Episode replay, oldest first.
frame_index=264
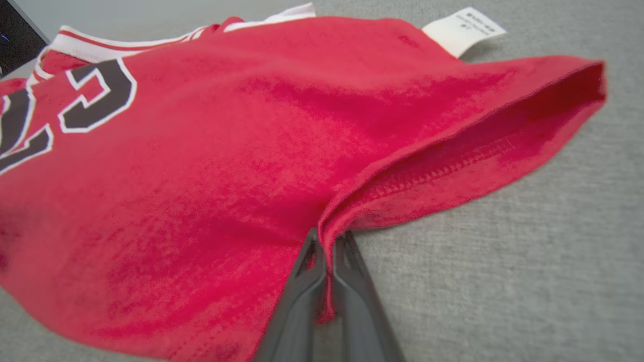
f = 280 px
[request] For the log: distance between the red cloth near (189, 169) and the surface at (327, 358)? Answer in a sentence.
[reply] I'd say 7.7 cm.
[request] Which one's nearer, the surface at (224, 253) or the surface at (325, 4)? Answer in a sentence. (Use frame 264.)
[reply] The surface at (224, 253) sits closer.
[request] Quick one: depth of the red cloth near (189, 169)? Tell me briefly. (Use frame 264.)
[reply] 10.0 cm.
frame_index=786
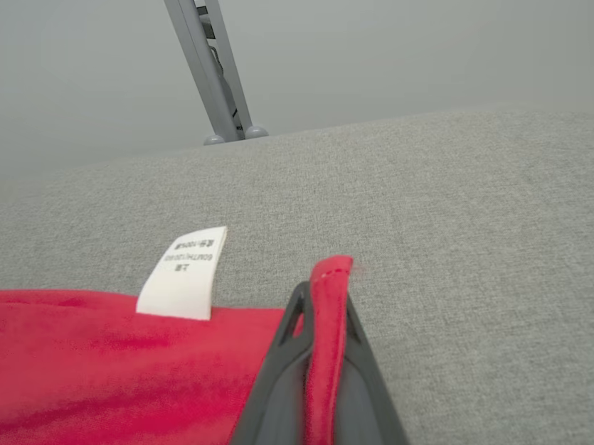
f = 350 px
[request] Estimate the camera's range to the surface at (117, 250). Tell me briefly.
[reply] Roughly 21.7 cm from the viewpoint.
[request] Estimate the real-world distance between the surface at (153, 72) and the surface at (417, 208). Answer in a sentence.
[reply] They're about 48.7 cm apart.
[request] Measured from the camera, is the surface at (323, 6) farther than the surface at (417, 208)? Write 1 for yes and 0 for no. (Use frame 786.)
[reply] 1
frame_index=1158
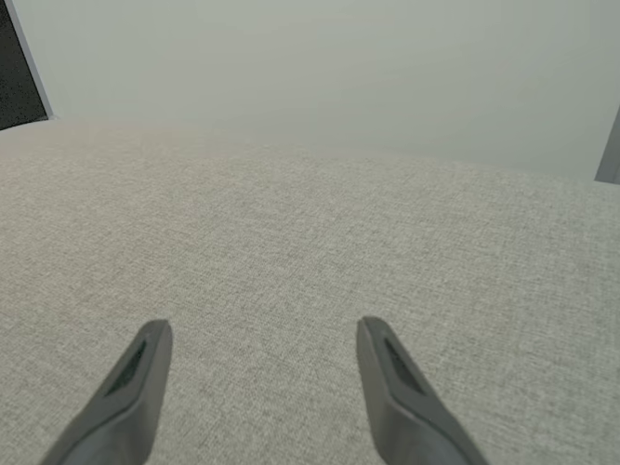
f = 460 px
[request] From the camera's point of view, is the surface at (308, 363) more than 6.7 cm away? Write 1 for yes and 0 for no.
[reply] 1
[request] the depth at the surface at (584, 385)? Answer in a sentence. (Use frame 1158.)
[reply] It's roughly 14.8 cm from the lens.
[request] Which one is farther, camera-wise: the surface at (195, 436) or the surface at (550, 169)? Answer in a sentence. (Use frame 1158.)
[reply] I think the surface at (550, 169).
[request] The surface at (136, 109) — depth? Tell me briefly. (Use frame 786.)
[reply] 57.8 cm from the camera.
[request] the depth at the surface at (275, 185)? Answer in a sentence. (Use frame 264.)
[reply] The surface at (275, 185) sits about 9.4 cm away.
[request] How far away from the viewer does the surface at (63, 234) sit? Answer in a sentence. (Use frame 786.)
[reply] It's about 24.2 cm away.
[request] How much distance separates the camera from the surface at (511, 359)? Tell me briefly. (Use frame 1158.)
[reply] 15.8 cm or so.
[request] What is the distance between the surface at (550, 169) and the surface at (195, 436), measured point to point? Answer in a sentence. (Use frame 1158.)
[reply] They're about 54.7 cm apart.
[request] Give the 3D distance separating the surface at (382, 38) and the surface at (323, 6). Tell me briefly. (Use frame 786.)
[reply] Somewhere around 9.1 cm.
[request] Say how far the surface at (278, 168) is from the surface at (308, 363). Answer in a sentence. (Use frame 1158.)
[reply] It's about 18.7 cm.
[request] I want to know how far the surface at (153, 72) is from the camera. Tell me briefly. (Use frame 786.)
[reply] Depth: 54.5 cm.
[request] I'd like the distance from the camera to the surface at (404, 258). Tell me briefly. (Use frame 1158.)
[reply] About 21.1 cm.
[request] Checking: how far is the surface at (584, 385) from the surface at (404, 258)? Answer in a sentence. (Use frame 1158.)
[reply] They're about 8.5 cm apart.
